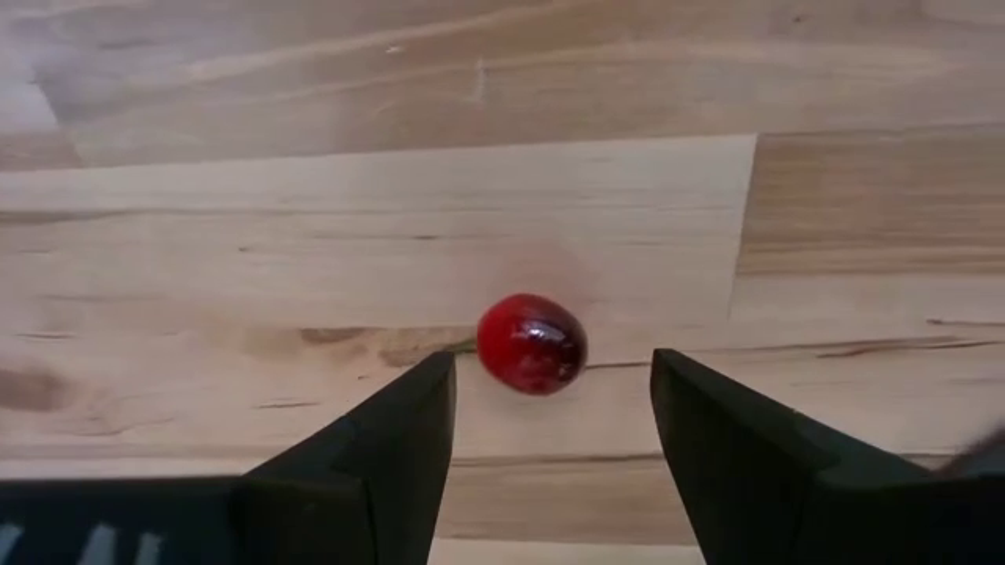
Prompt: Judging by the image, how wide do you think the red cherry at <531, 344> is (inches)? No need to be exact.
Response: 1 inch

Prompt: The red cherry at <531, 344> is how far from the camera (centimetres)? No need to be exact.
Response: 11 centimetres

